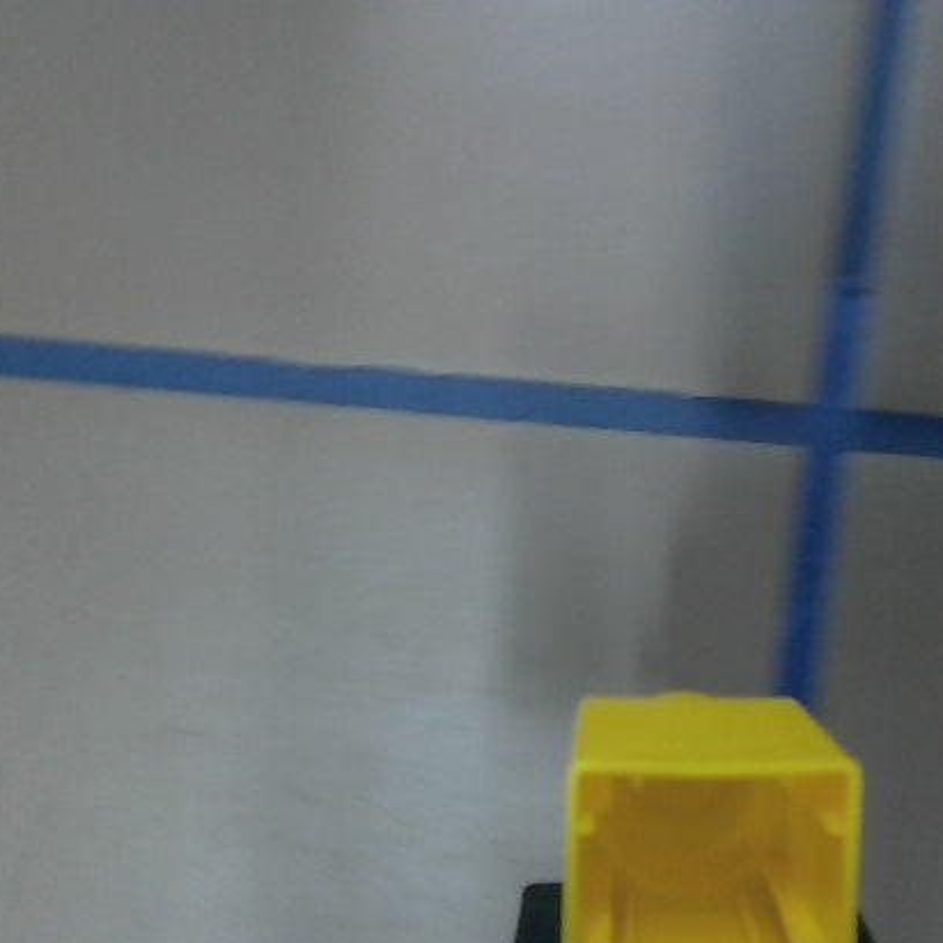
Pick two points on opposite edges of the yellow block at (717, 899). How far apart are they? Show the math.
True size ≈ 4.2 cm
Endpoints: (562, 895), (855, 904)
Size in pixels = √((855 - 562)² + (904 - 895)²) = 293 px
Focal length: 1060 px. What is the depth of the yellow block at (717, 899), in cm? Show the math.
Depth = focal length · true size / size in pixels = 1060 · 4.2 / 293 = 15.2 cm
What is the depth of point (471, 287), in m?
0.255
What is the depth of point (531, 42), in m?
0.254
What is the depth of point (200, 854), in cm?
25.8
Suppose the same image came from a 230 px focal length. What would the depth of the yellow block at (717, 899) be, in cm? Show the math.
Depth = focal length · true size / size in pixels = 230 · 4.2 / 293 = 3.3 cm
